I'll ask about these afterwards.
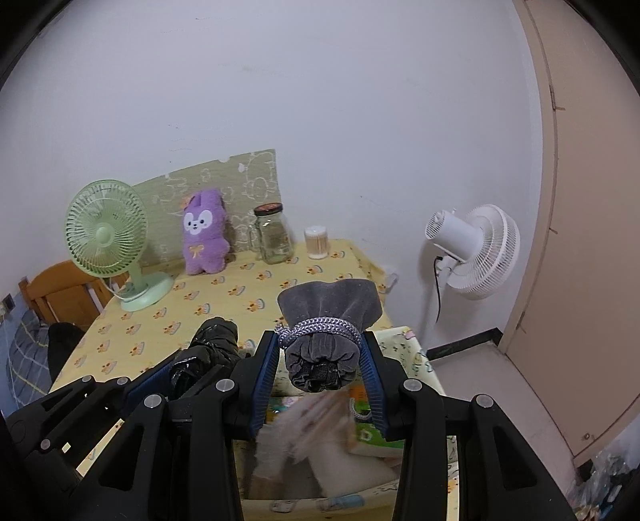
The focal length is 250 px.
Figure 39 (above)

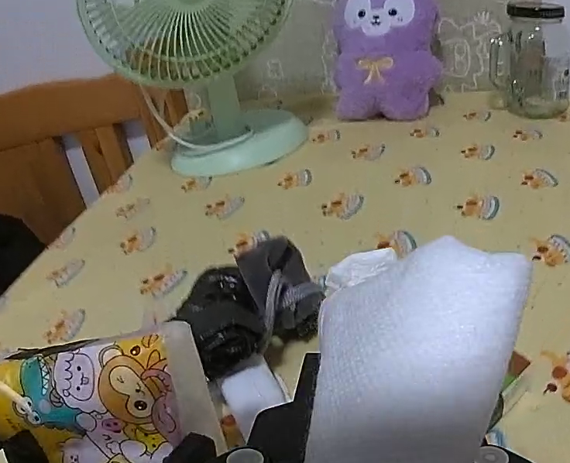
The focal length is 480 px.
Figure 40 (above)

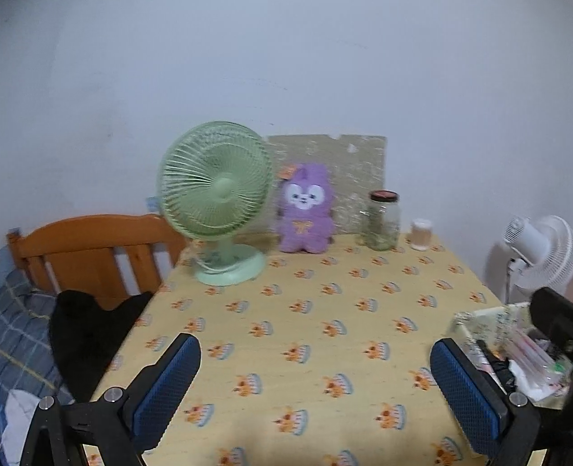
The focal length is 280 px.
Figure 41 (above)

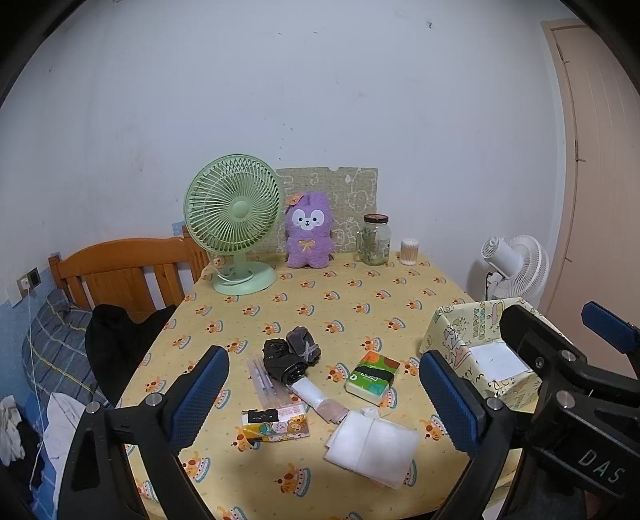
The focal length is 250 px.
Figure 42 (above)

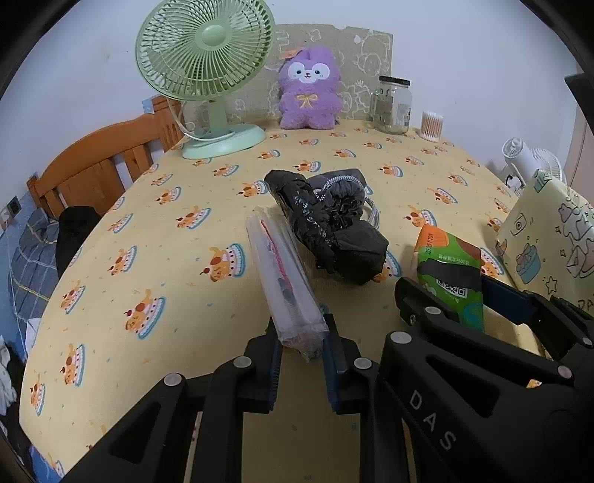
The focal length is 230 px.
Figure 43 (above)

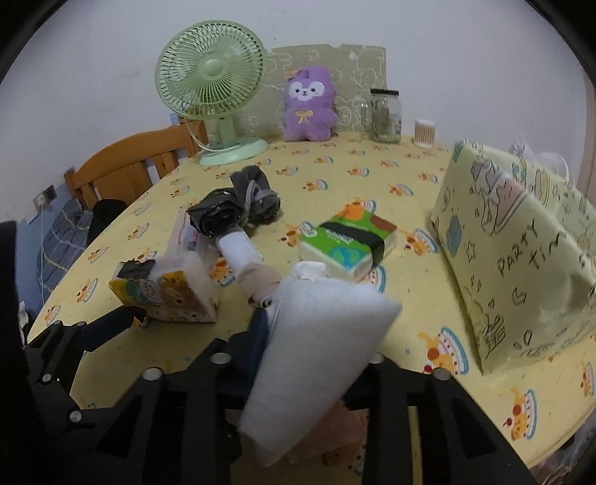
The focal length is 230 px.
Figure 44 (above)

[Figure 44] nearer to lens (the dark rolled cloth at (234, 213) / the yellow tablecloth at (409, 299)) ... the yellow tablecloth
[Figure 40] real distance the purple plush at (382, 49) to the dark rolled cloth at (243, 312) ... 42.4 cm
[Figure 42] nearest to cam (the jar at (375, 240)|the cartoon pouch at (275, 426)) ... the cartoon pouch
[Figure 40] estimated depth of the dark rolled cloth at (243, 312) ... 24.3 cm
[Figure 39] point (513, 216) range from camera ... 75.9 cm
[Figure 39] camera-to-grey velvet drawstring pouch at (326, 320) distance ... 10.6 cm
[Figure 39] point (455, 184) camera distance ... 68.7 cm
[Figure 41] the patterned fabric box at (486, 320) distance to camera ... 27.0 cm
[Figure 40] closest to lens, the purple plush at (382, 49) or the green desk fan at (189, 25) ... the green desk fan
